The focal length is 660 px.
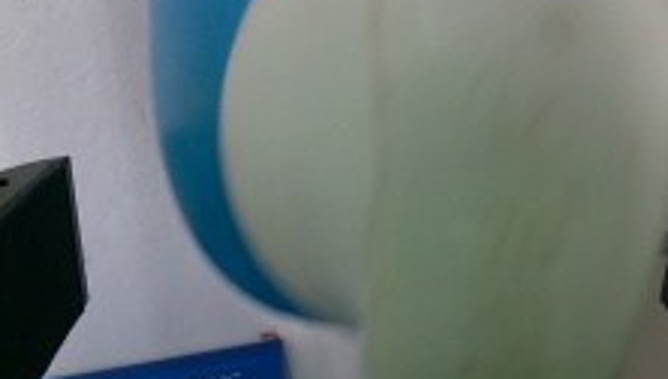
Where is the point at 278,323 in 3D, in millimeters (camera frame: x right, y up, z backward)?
(-27, -65, -317)

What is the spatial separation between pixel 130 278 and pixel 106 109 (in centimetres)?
8.0

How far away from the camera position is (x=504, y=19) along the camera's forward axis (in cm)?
8.3

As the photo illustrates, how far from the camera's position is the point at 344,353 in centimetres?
32.8

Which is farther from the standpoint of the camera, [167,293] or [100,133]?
[167,293]

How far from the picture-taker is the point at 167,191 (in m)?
0.291

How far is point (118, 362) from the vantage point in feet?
1.039

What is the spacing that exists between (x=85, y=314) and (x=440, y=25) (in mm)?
269

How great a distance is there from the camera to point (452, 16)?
0.282ft

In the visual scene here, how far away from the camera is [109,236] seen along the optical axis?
0.295m

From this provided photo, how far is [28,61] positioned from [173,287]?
119 mm

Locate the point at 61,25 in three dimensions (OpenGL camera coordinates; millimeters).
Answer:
(-112, 68, -264)

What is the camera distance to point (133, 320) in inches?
12.21

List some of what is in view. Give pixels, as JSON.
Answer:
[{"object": "white cap", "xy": [458, 172]}]

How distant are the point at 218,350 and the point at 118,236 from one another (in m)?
0.073

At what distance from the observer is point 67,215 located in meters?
0.095
